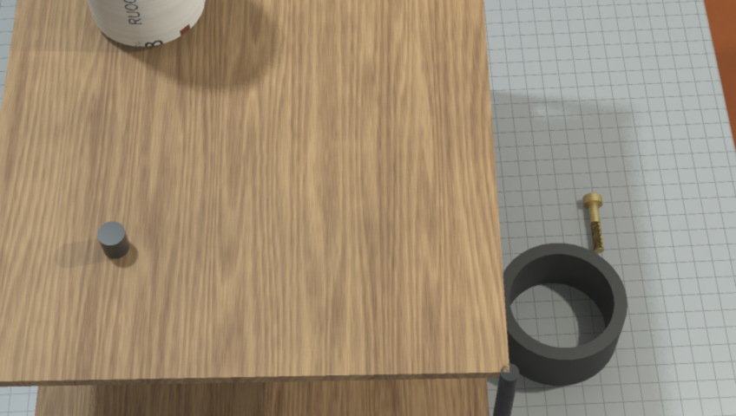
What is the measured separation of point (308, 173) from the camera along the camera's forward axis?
2.447ft

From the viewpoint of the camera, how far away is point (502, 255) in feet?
3.461

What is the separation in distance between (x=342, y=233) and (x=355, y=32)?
135 mm

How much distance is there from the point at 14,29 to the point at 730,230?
0.574m

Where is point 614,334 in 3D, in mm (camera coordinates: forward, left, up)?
(967, -177, -90)

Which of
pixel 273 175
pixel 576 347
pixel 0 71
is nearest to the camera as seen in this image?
pixel 273 175

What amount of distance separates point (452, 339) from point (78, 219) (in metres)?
0.214

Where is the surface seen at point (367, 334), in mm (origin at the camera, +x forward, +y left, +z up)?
(697, 0, -65)

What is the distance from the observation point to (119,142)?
2.488 ft

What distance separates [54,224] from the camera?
2.404 feet

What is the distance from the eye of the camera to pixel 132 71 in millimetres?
783

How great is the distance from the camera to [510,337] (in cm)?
97.1

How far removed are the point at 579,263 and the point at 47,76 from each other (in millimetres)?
427

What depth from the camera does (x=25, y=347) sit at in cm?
69.6

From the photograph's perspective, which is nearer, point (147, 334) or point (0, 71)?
point (147, 334)

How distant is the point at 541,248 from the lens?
39.49 inches

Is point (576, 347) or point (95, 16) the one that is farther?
point (576, 347)

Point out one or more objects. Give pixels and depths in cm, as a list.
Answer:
- bolt (593, 208): 106.2 cm
- cap (113, 239): 71.0 cm
